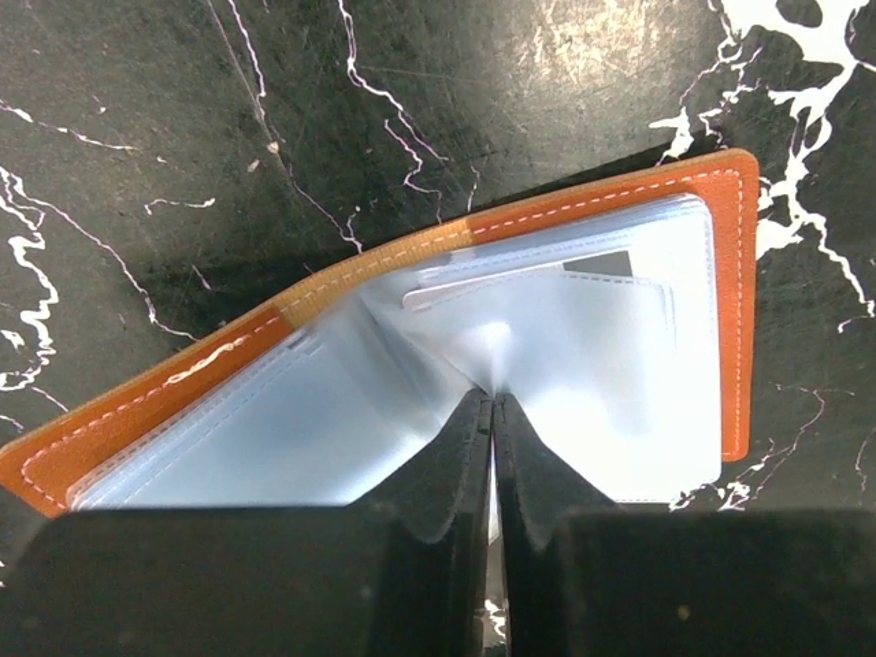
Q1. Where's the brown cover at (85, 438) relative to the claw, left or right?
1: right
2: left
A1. 2

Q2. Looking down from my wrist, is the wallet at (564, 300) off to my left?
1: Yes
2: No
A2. 2

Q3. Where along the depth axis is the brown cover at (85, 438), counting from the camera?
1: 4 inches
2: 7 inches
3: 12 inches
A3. 1

